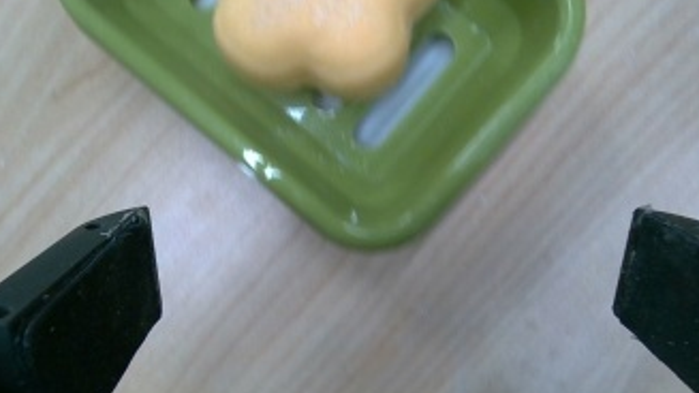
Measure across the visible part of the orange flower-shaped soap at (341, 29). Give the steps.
Real span: about 4.9 cm
Edges: (214, 29), (411, 29)
Span in the image = 411 - 214 = 197 px
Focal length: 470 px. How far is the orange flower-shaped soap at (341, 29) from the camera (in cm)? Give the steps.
Depth = focal length * real span / span in the image = 470 * 4.9 / 197 = 11.7 cm
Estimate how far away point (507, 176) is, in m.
0.154
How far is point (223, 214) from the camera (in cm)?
16.6
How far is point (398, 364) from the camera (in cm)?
16.3
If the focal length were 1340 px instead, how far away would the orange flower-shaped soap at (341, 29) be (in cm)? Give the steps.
Depth = focal length * real span / span in the image = 1340 * 4.9 / 197 = 33.3 cm
